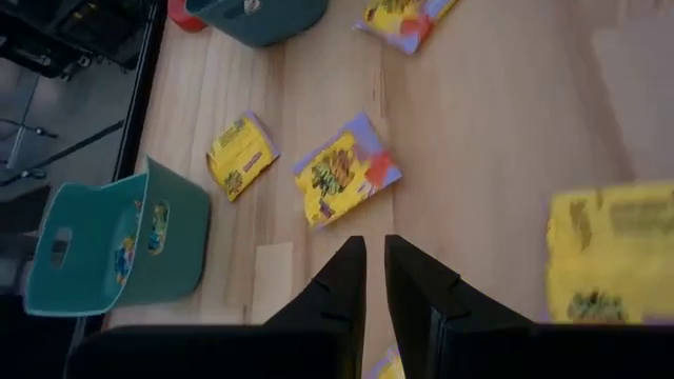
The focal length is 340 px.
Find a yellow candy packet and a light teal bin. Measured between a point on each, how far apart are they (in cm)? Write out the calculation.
Yellow candy packet: at (242, 153), depth ~ 34.7 cm
Light teal bin: at (82, 284), depth ~ 39.5 cm
Gap in the image plane ~ 25.1 cm
Depth gap = 39.5 - 34.7 = 4.8 cm
Straight-line distance = sqrt(gap in the image plane**2 + depth gap**2) = sqrt(25.1**2 + 4.8**2) = 25.6 cm
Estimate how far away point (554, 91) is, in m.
0.21
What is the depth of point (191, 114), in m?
0.44
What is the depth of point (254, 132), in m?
0.35
